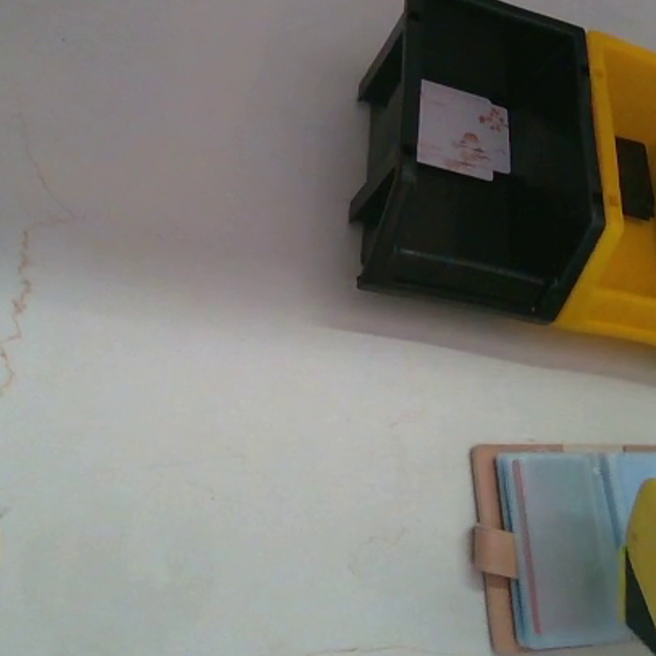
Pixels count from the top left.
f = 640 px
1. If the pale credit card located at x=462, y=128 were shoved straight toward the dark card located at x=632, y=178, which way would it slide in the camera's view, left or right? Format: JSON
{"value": "right"}
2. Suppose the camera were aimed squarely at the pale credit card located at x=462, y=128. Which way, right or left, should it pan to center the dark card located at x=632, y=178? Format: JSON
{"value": "right"}
